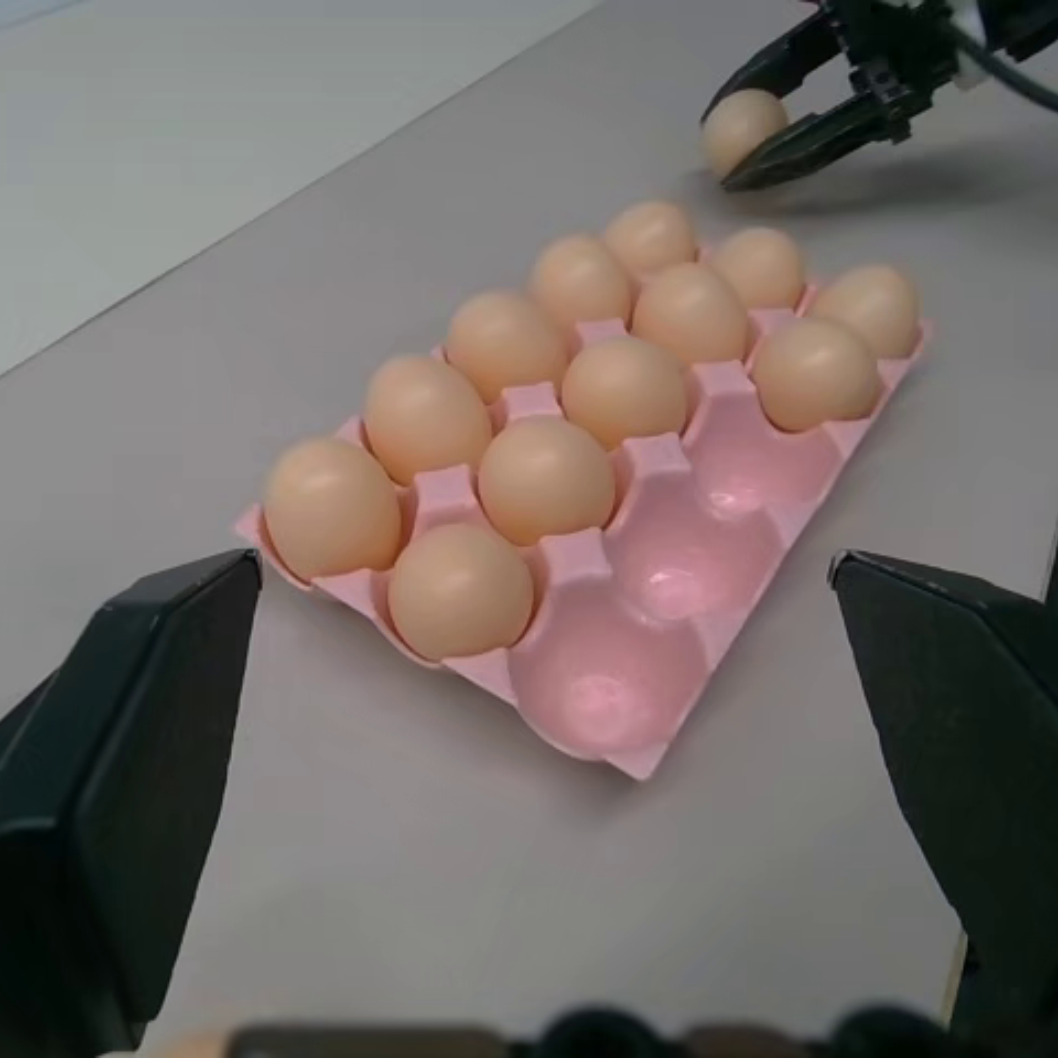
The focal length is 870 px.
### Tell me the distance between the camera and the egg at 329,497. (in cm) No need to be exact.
23 centimetres

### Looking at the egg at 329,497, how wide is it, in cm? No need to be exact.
4 centimetres

